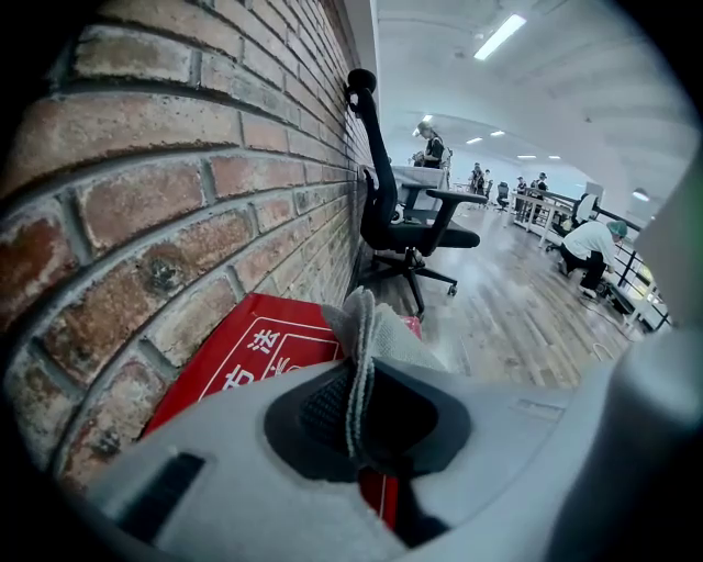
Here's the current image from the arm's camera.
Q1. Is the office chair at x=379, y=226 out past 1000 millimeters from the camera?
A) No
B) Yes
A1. A)

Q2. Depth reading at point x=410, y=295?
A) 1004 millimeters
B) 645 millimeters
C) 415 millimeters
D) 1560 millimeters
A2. A)

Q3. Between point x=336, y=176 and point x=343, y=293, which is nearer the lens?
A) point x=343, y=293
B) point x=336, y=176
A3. B)

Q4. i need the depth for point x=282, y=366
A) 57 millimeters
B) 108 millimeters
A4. B)

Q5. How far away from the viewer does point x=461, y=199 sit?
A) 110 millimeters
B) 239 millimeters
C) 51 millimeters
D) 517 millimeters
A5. D)

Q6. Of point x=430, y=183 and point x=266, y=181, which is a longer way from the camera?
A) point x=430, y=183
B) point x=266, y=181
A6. A)

